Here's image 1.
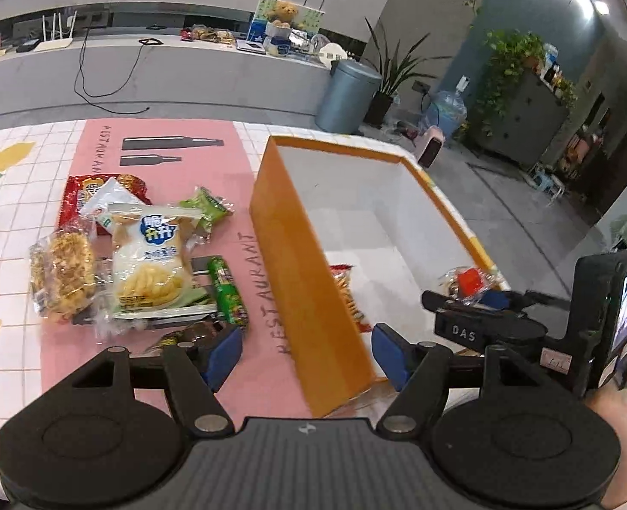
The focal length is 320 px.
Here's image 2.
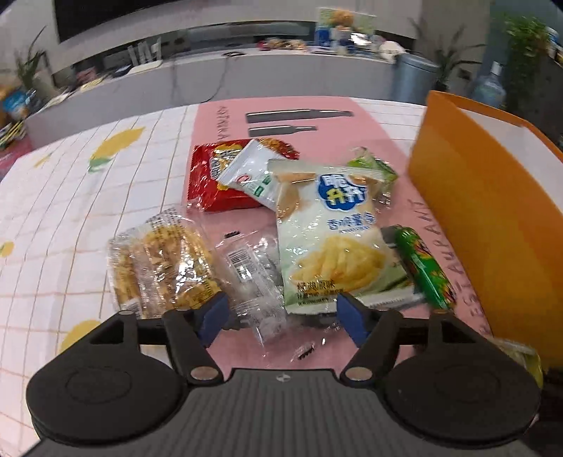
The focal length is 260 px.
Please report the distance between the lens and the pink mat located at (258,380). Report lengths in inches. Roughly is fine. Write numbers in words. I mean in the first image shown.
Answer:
Eleven inches
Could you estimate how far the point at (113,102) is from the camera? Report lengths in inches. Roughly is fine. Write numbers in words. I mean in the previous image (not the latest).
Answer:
Forty-six inches
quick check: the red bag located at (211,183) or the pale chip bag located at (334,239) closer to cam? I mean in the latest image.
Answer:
The pale chip bag
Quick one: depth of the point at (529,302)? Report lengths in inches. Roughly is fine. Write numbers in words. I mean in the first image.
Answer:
Ten inches
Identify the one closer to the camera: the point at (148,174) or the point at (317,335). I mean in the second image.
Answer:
The point at (317,335)
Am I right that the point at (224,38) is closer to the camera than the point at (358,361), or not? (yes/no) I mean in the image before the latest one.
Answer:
No
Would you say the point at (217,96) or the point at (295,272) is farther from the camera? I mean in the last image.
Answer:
The point at (217,96)
